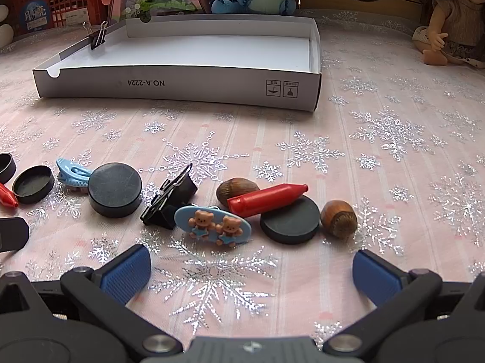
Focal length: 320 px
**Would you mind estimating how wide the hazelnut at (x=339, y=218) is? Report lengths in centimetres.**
2.2 centimetres

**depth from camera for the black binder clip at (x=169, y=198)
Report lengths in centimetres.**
16.7 centimetres

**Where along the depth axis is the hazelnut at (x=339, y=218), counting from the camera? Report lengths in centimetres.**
16.1 centimetres

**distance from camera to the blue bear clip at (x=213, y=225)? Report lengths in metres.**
0.159 metres

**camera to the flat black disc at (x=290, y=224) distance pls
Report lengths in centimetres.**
16.8 centimetres

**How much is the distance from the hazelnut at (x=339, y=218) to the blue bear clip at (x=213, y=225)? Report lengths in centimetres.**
6.5 centimetres

